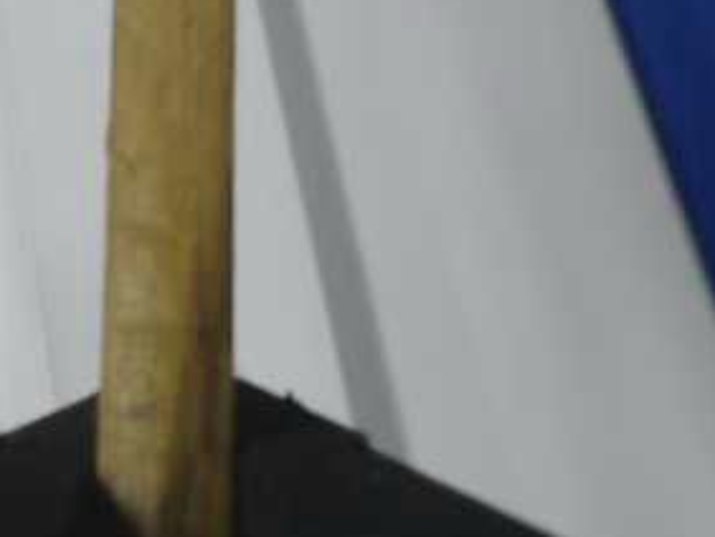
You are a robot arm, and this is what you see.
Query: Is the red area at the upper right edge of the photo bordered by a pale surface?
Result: Yes, but that area is blue, not red.
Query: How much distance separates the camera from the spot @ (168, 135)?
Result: about 12.5 cm
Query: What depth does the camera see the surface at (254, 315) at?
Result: about 33.1 cm
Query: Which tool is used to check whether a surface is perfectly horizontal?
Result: A spirit level.
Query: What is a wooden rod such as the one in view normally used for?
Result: A wooden rod is normally used as a handle, a support or a building material.
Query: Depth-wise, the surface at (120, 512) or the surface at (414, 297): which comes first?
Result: the surface at (120, 512)
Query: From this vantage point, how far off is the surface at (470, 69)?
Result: about 38.5 cm
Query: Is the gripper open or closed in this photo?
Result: It cannot be determined from this view.
